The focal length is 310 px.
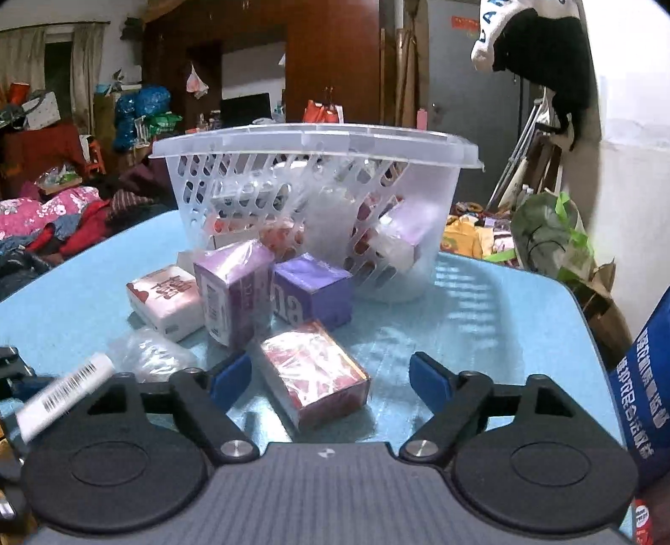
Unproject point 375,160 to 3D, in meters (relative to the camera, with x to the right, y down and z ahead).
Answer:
(0.026, -0.071, 0.190)

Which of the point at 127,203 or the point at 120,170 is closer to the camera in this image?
the point at 127,203

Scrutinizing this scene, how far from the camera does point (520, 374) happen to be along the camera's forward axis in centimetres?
17.7

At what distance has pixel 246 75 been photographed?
2.721 meters

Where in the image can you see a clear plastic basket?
[420, 142]

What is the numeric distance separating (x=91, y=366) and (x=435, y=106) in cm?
266.2

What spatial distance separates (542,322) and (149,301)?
1.026ft

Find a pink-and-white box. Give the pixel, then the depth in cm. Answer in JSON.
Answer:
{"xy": [166, 299], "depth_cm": 19.7}

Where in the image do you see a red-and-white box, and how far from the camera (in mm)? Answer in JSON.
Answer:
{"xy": [314, 371], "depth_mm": 150}

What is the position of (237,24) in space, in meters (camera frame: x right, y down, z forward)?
(-0.863, -2.232, 2.073)

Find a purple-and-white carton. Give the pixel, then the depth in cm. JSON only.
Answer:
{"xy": [234, 290], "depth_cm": 16.5}

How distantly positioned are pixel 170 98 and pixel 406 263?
338.7 cm

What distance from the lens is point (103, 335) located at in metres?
0.197

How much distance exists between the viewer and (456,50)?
190.4 cm

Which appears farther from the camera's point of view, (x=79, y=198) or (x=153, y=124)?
(x=153, y=124)

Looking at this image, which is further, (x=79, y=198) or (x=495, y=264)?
(x=79, y=198)

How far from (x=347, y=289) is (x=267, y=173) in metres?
0.103

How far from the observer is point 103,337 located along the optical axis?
0.639 feet

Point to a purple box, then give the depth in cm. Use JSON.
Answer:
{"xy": [312, 294], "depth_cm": 19.0}

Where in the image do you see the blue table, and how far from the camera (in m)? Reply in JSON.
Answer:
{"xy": [504, 320], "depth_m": 0.230}

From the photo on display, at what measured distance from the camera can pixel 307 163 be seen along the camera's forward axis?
20.7 centimetres

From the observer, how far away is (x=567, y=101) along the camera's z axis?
78.6 cm

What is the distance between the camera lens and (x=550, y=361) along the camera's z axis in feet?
0.608
